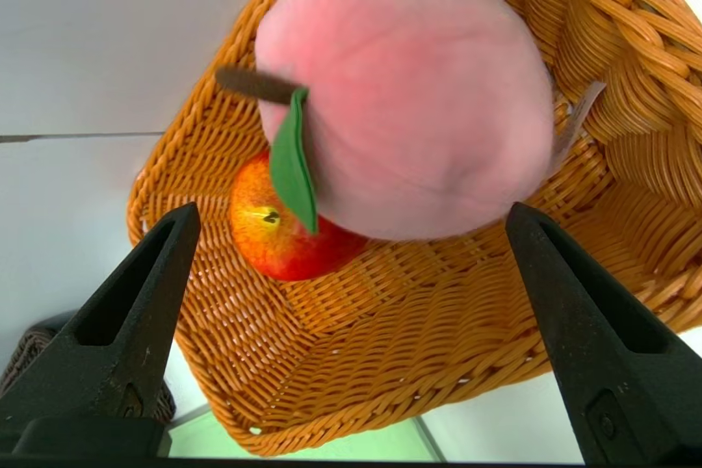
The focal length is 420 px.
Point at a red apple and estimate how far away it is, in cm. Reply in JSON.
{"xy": [294, 255], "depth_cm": 22.8}
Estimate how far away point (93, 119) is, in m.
0.216
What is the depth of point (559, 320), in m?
0.091
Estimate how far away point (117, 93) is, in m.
0.208
